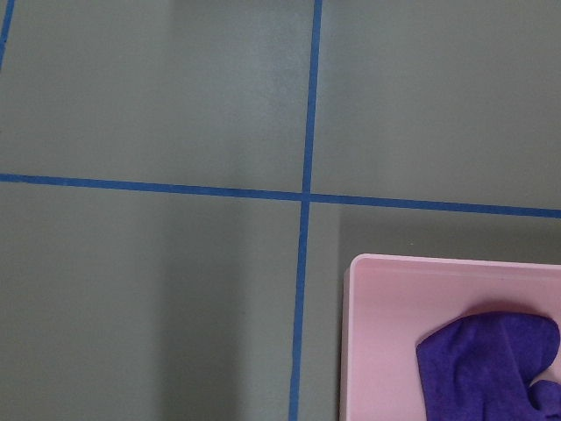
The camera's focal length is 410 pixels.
[INFO] camera-to-spot at (238, 46) distance: 517mm
[INFO] camera depth of the spot at (241, 124): 500mm
[INFO] the spot at (238, 195) camera depth: 487mm
[INFO] the spot at (203, 45) camera range: 518mm
[INFO] depth to the spot at (399, 291): 464mm
